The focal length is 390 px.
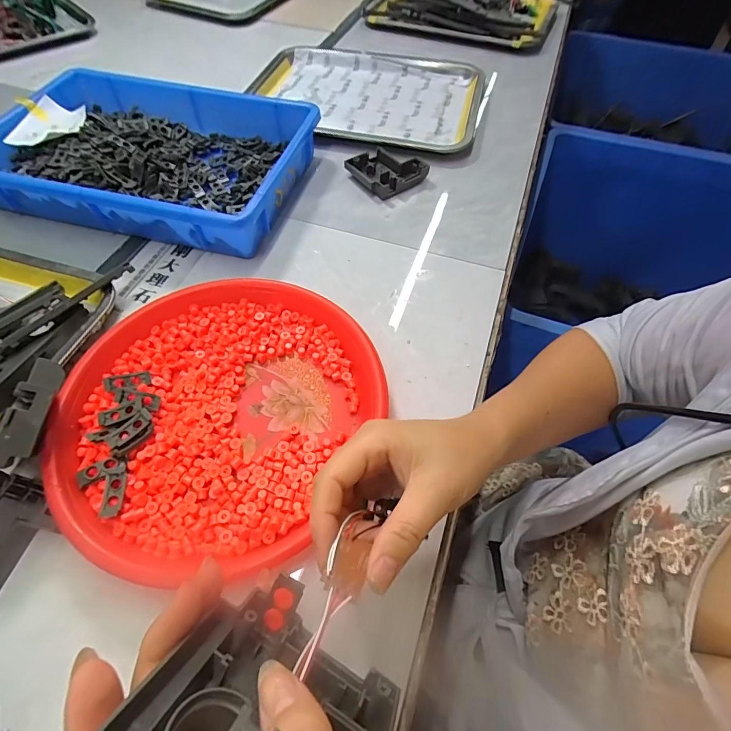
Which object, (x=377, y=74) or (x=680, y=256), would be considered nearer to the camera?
(x=377, y=74)

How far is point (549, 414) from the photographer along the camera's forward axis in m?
0.279

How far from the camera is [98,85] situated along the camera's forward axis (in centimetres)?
54.8

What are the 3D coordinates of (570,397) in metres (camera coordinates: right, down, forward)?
(0.149, 0.023, 0.287)

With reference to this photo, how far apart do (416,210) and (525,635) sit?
0.443 metres

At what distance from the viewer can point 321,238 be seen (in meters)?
0.460

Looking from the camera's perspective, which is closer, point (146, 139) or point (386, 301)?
point (386, 301)

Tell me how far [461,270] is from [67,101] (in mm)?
590

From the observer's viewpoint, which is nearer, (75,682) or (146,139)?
(75,682)

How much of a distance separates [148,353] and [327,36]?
807mm

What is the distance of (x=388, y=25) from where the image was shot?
30.63 inches

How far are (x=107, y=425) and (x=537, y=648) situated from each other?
1.172 ft

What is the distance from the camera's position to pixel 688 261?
0.878 metres

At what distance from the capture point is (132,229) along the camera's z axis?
0.447 m

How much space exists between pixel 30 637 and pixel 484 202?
23.13 inches

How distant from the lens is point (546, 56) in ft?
2.460

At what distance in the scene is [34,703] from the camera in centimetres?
23.6

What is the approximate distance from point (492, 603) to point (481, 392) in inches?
6.65

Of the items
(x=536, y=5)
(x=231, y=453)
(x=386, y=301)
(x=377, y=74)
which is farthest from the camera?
(x=536, y=5)

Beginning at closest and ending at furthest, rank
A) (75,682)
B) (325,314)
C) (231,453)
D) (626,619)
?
(75,682) < (626,619) < (231,453) < (325,314)

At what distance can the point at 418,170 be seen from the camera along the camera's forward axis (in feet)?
1.655

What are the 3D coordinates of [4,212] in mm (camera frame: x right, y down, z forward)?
(-436, -185, 475)

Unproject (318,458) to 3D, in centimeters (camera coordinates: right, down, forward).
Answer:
(-3.7, 7.2, 30.7)
